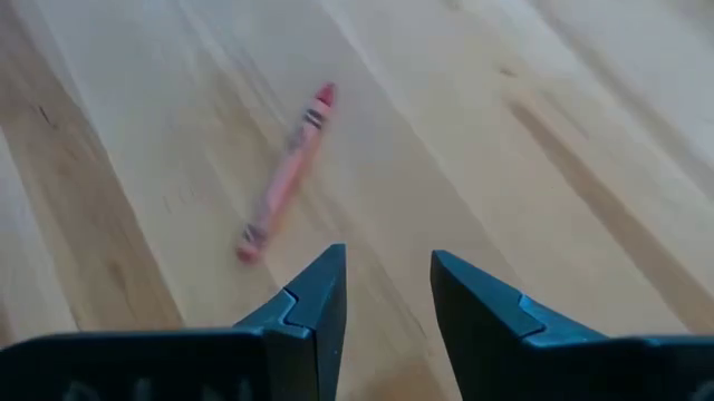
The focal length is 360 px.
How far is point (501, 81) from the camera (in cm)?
17.4
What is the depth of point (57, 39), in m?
0.200
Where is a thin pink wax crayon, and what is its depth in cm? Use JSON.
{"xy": [286, 170], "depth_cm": 17.2}
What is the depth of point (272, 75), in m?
0.185
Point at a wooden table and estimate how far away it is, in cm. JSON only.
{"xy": [536, 145], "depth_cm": 16.6}
